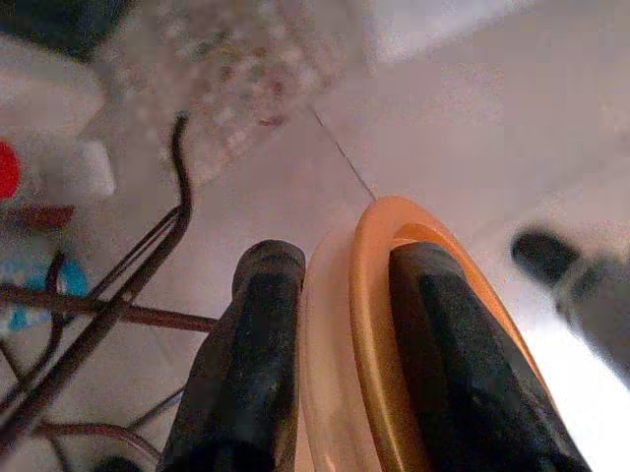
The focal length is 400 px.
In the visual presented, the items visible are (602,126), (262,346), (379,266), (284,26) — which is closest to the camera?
(262,346)

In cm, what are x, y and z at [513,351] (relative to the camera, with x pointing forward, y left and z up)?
(6.2, -3.1, -1.8)

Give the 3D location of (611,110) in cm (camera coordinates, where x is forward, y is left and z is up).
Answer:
(53.4, -39.9, 17.2)

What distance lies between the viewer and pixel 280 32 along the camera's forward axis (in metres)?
0.621

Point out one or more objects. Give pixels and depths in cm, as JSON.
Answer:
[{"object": "round orange container", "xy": [366, 305], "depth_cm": 7.3}]

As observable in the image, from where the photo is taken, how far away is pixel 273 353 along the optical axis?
0.198 feet

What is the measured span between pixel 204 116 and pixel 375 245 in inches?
26.20

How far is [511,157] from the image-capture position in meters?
0.574

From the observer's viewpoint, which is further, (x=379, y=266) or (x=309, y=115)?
(x=309, y=115)

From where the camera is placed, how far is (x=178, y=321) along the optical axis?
48.7 cm

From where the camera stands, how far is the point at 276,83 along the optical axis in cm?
64.1

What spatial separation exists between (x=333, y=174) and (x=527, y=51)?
32.3 centimetres

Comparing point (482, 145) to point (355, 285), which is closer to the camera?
point (355, 285)

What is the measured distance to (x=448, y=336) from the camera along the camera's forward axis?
0.062 m

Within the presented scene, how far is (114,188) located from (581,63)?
823 millimetres

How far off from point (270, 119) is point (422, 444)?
25.36 inches

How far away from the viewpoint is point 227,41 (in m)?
0.650

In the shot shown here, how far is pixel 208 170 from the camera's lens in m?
0.699
